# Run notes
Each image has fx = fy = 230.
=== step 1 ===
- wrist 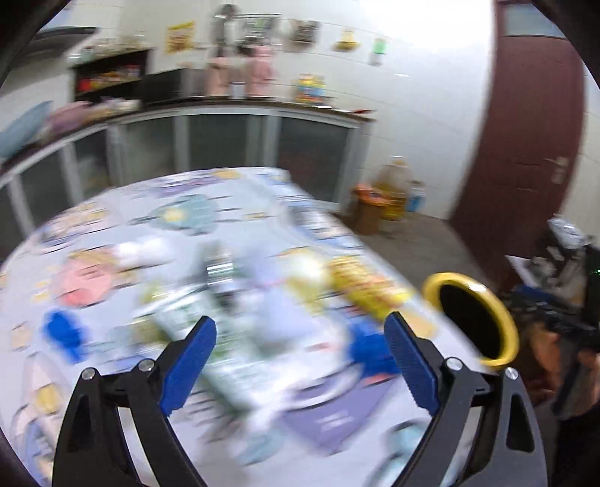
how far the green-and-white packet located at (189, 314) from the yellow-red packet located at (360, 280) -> 22.3 cm.
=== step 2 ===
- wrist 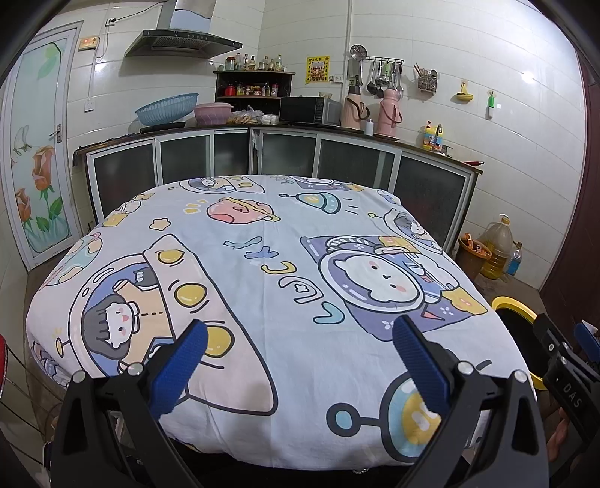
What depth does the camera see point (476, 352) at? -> 21.1 cm.
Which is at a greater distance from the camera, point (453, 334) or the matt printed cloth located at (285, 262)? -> The matt printed cloth located at (285, 262).
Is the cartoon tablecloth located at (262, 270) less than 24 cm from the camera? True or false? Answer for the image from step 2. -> False.
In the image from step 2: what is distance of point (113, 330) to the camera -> 19.5 cm.
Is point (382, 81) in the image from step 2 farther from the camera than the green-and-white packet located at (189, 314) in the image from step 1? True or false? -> True.
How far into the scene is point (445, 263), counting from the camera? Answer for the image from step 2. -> 40.8 cm.
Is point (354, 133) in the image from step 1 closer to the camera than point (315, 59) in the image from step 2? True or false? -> True.
